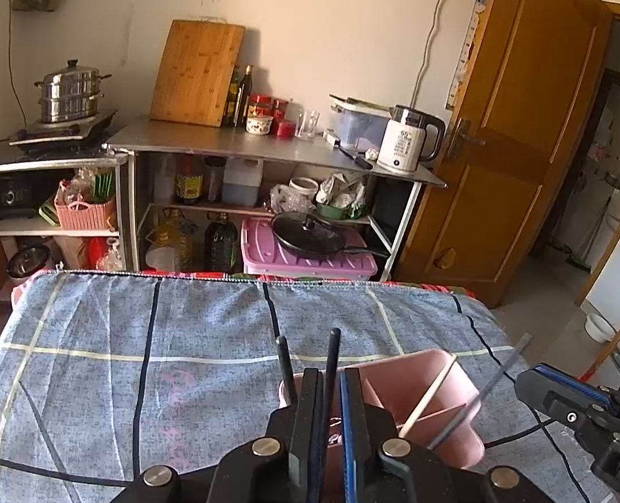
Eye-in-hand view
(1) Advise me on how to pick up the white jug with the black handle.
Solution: Grip it by its handle and keep it upright
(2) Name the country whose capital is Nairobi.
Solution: Kenya
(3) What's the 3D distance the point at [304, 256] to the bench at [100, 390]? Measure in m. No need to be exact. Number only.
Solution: 1.04
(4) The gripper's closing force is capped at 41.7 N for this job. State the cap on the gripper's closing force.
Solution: 41.7 N
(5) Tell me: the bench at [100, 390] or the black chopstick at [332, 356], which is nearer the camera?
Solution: black chopstick
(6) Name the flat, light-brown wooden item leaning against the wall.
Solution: A cutting board
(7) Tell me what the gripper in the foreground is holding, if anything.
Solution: Possibly a dark stick; it's hard to tell
